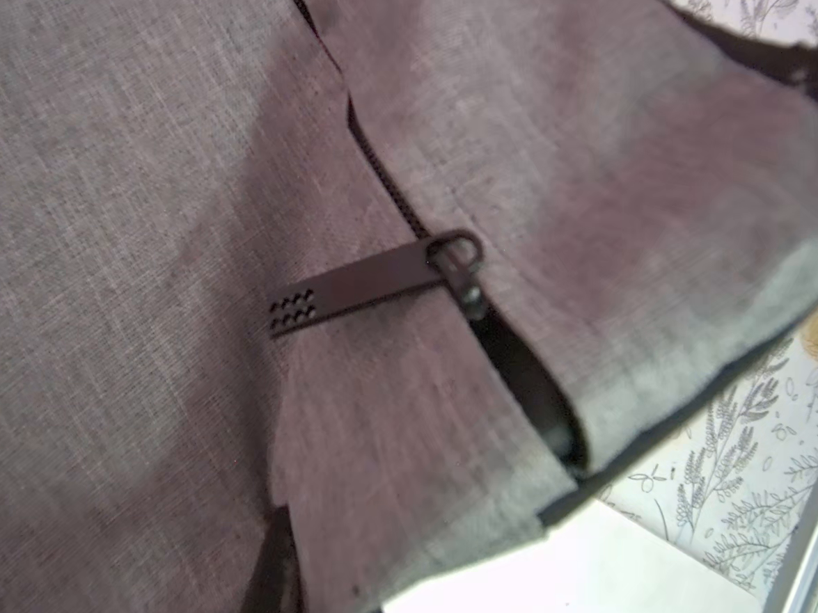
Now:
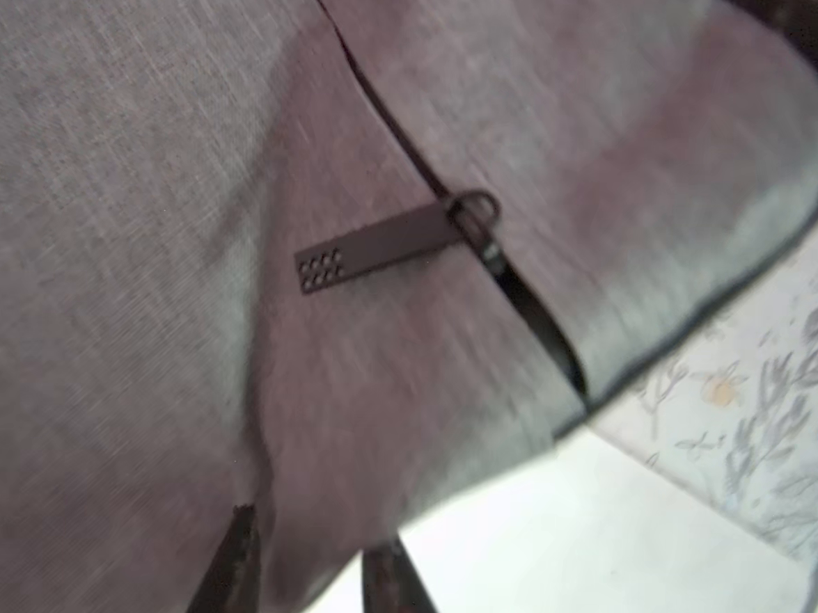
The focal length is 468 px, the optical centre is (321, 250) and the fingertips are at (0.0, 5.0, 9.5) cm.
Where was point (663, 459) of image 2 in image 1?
[616, 491]
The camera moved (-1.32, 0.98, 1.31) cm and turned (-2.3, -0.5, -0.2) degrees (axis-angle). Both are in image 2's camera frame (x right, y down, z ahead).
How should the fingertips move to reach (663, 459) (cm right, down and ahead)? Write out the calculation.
In image 1: (616, 491)
Lens distortion: small
Corrected for the turn = (616, 491) rotated by (2.3, 0.5, 0.2) degrees = (615, 470)
Parallax in x = 615 − 663 = -48 px
Pixels from centre = 615 − 321 = 294 px
Depth = (focal length × move right − pixels from centre × move ahead) ÷ parallax = (468 × (-1.32) − 294 × 1.31) ÷ (-48) = (-617.76 − 385.14) ÷ (-48) = -1002.9 ÷ (-48) = 20.9 cm
Right of the camera ≈ 15.4 cm
Down from the camera ≈ 8.7 cm
From the fingertips = (right, down, depth) − fingertips = (15.4, 8.7, 20.9) − (0.0, 5.0, 9.5) = (15.4, 3.7, 11.4) cm
Would closing now pinch that exact spot? no
